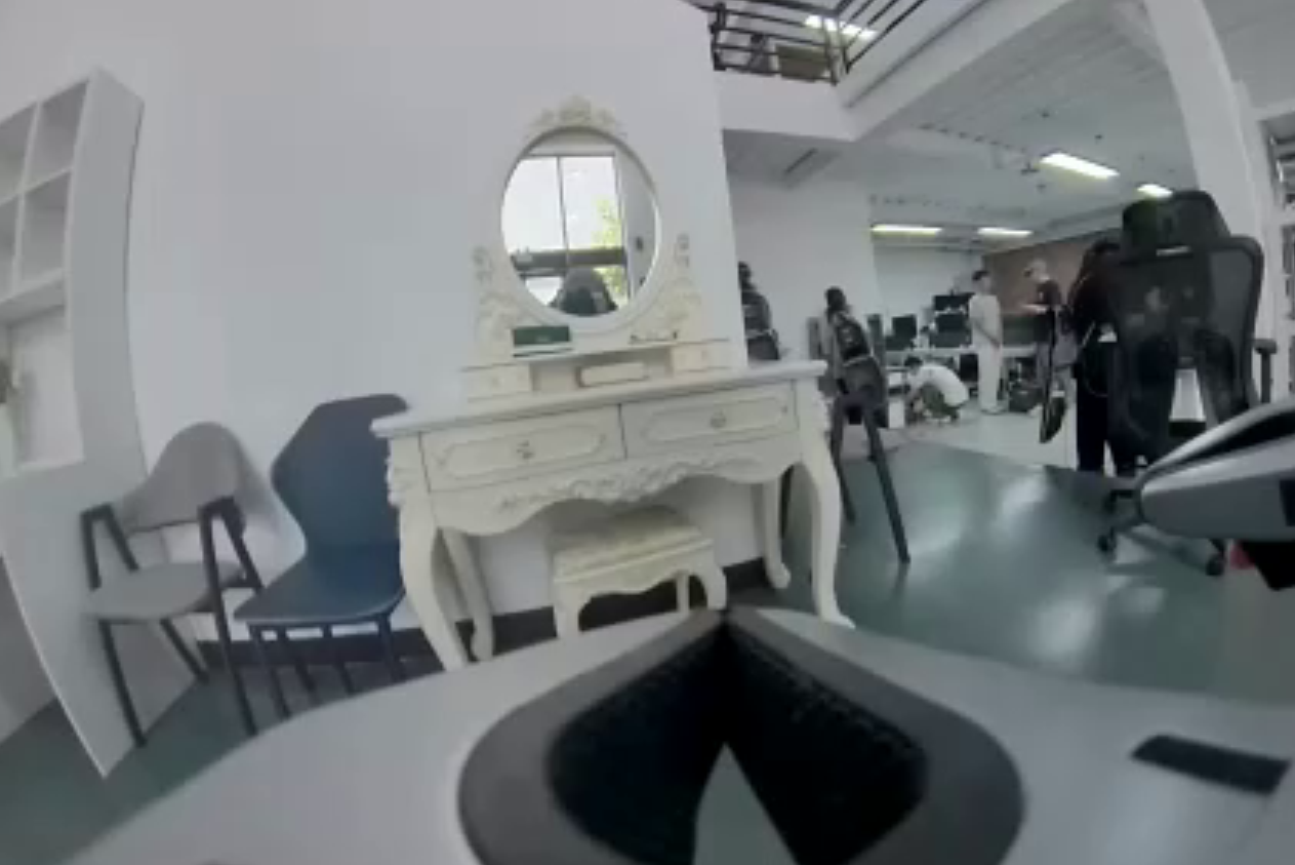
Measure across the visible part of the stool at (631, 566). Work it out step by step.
Physical size ≈ 33.7 cm
Edge pixels: (550, 582), (713, 552)
Apparent size = √((713 − 550)² + (582 − 552)²) = 166 px
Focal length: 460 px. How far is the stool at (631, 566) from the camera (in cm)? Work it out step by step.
Distance = focal length × physical size / apparent size = 460 × 33.7 / 166 = 93.4 cm
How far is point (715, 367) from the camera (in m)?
1.192
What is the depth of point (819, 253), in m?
3.718
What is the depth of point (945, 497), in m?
1.944
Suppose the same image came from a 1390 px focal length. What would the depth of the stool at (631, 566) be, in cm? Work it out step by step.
Distance = focal length × physical size / apparent size = 1390 × 33.7 / 166 = 282.2 cm
